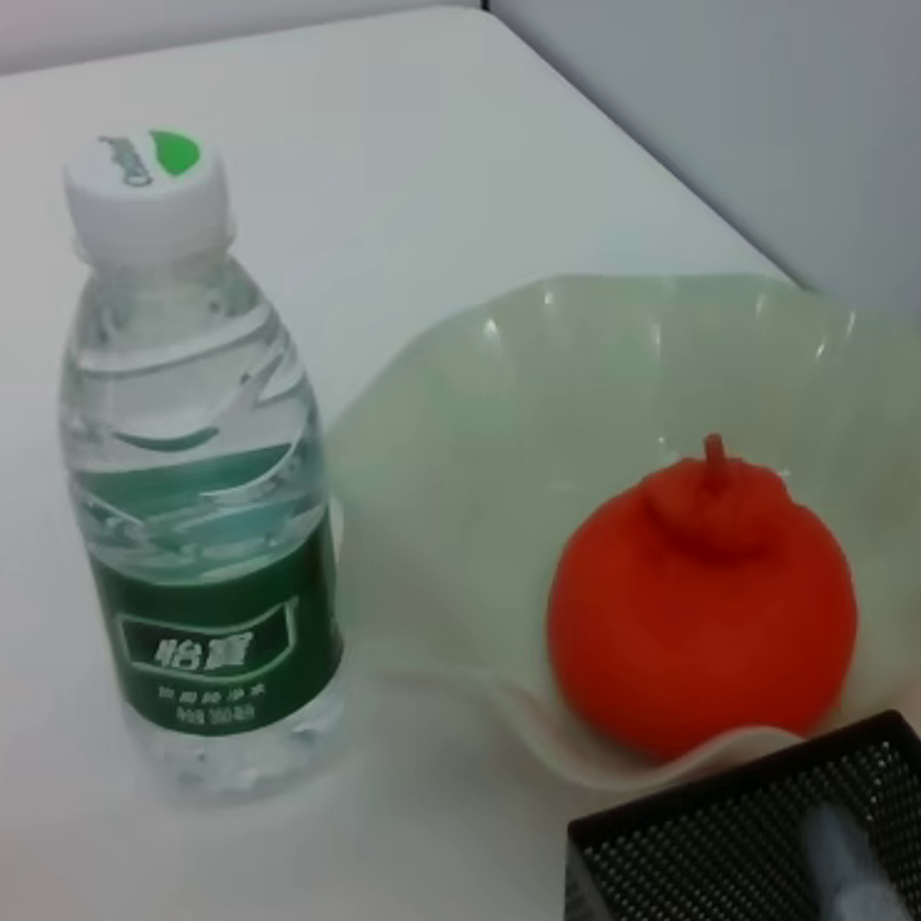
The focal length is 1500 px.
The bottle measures 58 mm across.
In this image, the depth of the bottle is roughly 345 mm.
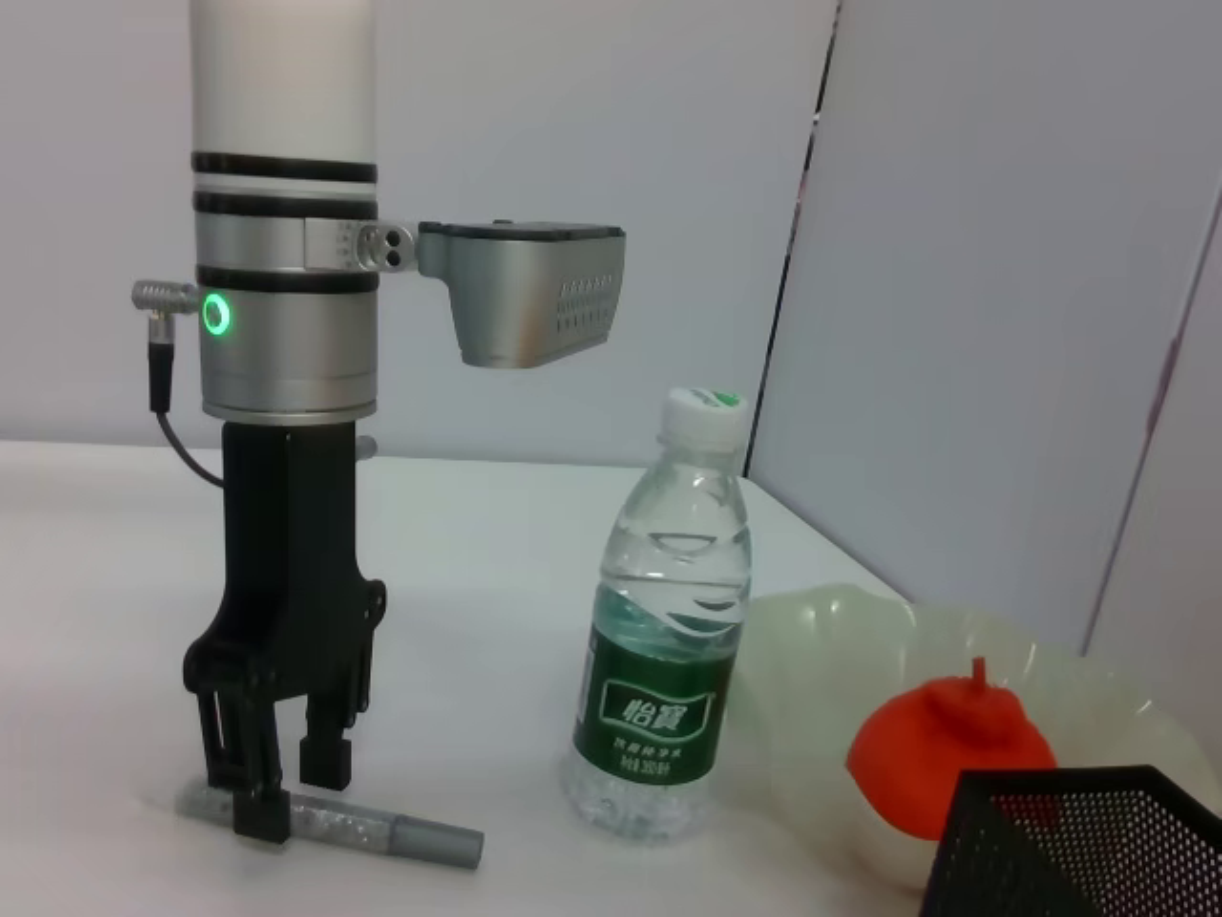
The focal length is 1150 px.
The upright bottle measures 58 mm across.
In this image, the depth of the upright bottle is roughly 435 mm.
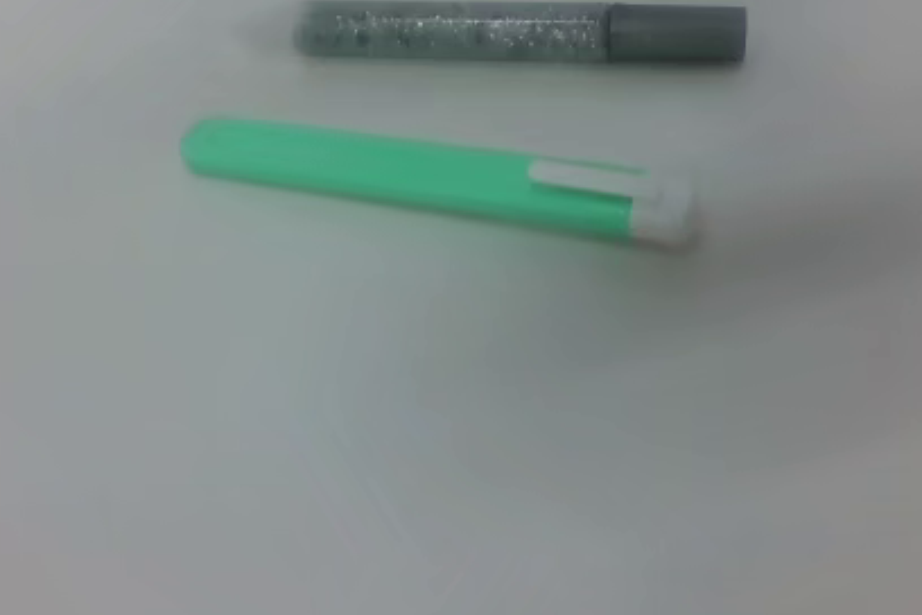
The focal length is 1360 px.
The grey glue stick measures 15 mm across.
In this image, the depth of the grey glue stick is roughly 337 mm.
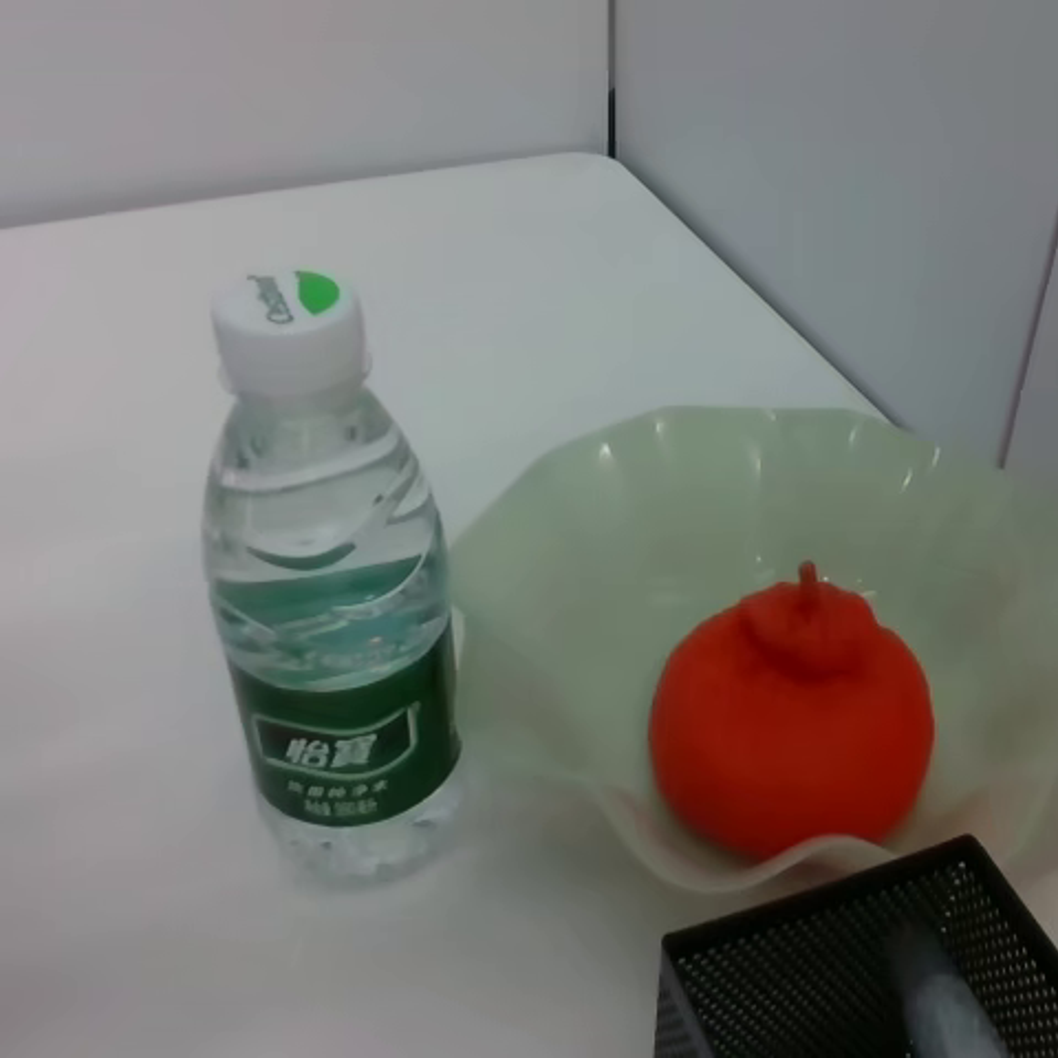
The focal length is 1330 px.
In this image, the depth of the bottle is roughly 327 mm.
